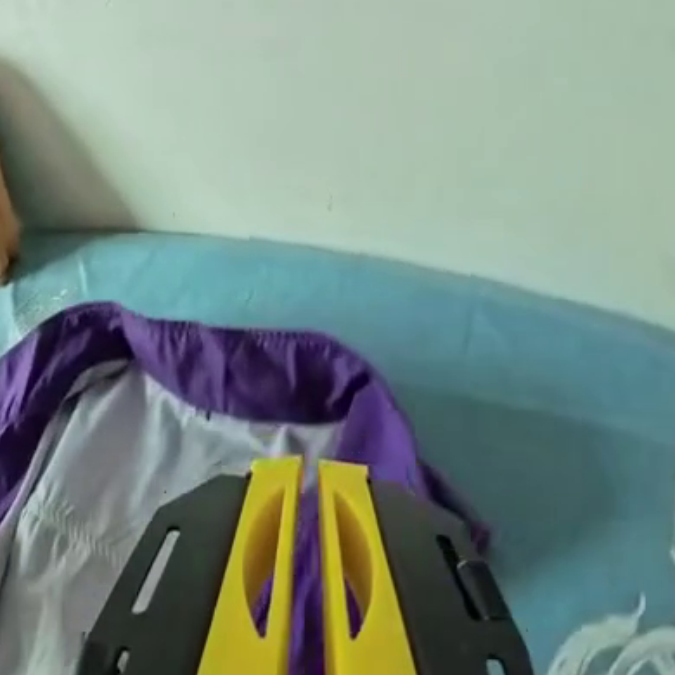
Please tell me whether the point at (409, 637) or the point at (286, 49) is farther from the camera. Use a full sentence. Comparing how far the point at (409, 637) and the point at (286, 49) are from the camera, the farther is the point at (286, 49).
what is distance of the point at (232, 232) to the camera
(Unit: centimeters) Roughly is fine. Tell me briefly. The depth at the point at (232, 232) is 50 cm.
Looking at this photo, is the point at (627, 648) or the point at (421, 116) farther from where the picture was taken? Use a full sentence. Ranking the point at (627, 648) and the point at (421, 116) by depth, the farther comes out as the point at (421, 116).
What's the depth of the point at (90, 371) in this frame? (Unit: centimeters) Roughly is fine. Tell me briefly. The point at (90, 371) sits 38 cm from the camera.
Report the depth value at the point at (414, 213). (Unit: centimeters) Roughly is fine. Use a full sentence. In camera coordinates, the point at (414, 213) has a depth of 41 cm.
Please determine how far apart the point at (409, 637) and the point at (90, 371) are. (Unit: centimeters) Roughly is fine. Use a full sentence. The actual distance between the point at (409, 637) and the point at (90, 371) is close to 38 cm.
